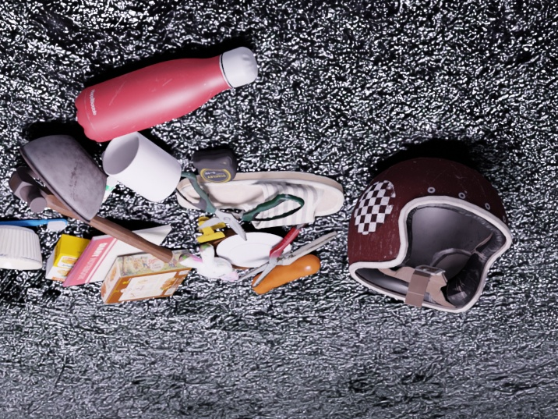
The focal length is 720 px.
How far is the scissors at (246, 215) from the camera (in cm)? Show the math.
Edges: (181, 176), (304, 202)
Actual size parallel to the image plane: about 19.6 cm
Size in pixels = sqrt((304 - 181)^2 + (202 - 176)^2) = 126 px
Depth = focal length * actual size / size in pixels = 720 * 19.6 / 126 = 112.0 cm
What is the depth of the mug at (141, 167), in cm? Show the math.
Edges: (103, 151), (179, 181)
Actual size parallel to the image plane: about 12.0 cm
Size in pixels = sqrt((179 - 103)^2 + (181 - 151)^2) = 82 px
Depth = focal length * actual size / size in pixels = 720 * 12.0 / 82 = 105.4 cm
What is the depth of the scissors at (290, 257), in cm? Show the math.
Edges: (252, 282), (336, 232)
Actual size parallel to the image plane: about 17.4 cm
Size in pixels = sqrt((336 - 252)^2 + (282 - 232)^2) = 98 px
Depth = focal length * actual size / size in pixels = 720 * 17.4 / 98 = 127.8 cm
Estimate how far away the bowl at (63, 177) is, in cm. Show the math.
Edges: (32, 140), (97, 213)
Actual size parallel to the image plane: about 14.1 cm
Size in pixels = sqrt((97 - 32)^2 + (213 - 140)^2) = 98 px
Depth = focal length * actual size / size in pixels = 720 * 14.1 / 98 = 103.6 cm
